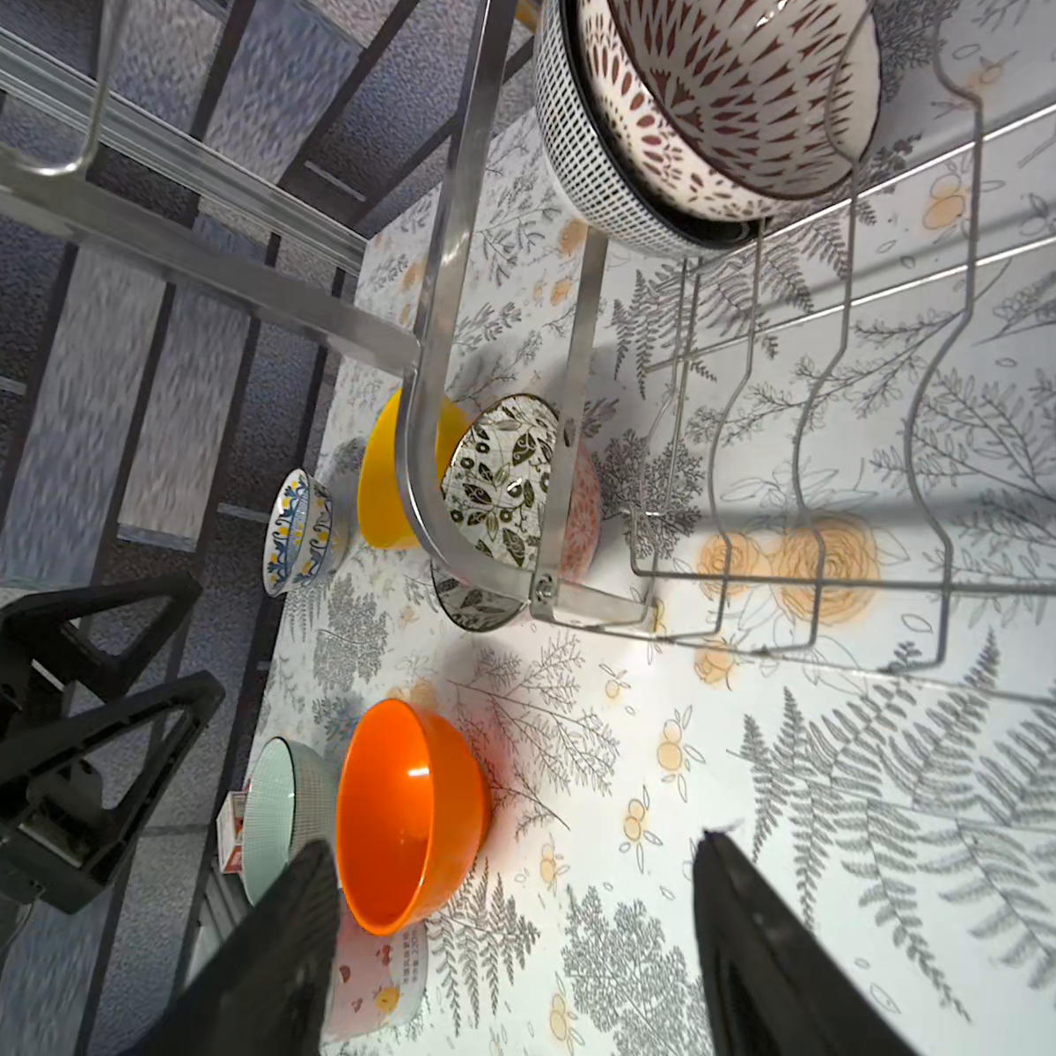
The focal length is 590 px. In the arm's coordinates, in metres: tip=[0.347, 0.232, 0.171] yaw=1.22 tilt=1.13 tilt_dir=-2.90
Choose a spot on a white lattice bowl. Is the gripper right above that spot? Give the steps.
White lattice bowl: pixel (581, 172)
Spot straight below the gripper: (892, 836)
Gap right in the picture ≈ -0.011 m
Gap up in the picture ≈ 0.190 m
Picture right, in the arm's axes = (cos(yaw), sin(yaw)) = (cos(1.22), sin(1.22)) = (0.344, 0.939)
Picture up, in the arm's axes = (-sin(yaw), cos(yaw)) = (-0.939, 0.344)
Move = gap right * picture right + gap up * picture up = -0.011 * (0.344, 0.939) + 0.190 * (-0.939, 0.344) = (-0.182, 0.055) m
New position = tip + move = (0.347, 0.232) + (-0.182, 0.055) = (0.165, 0.287) m
Distance to move = sqrt((-0.182)^2 + 0.055^2) = 0.190 m
Lined up (within 0.02 m)? 0.190 >= 0.02, so no
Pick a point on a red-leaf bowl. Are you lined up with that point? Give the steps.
Red-leaf bowl: pixel (726, 91)
Spot straight below the gripper: (892, 836)
Gap right in the picture ≈ 0.019 m, after correcting for the viewing angle (in raw pixels, the point is left of the landing spot)
Gap up in the picture ≈ 0.245 m
Picture right, in the arm's axes = (cos(yaw), sin(yaw)) = (cos(1.22), sin(1.22)) = (0.344, 0.939)
Picture up, in the arm's axes = (-sin(yaw), cos(yaw)) = (-0.939, 0.344)
Move = gap right * picture right + gap up * picture up = 0.019 * (0.344, 0.939) + 0.245 * (-0.939, 0.344) = (-0.224, 0.102) m
New position = tip + move = (0.347, 0.232) + (-0.224, 0.102) = (0.123, 0.334) m
Distance to move = sqrt((-0.224)^2 + 0.102^2) = 0.246 m
Lined up (within 0.02 m)? 0.246 >= 0.02, so no
